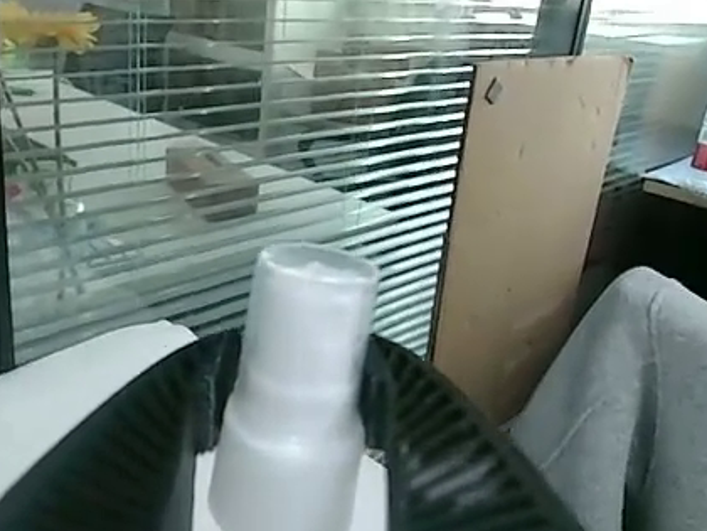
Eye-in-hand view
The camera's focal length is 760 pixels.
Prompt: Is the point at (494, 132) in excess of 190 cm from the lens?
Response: no

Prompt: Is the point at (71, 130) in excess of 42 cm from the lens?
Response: yes

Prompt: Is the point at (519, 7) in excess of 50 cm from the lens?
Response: yes

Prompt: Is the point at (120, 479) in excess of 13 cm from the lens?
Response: no

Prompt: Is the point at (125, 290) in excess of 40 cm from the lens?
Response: yes

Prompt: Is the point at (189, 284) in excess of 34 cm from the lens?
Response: yes

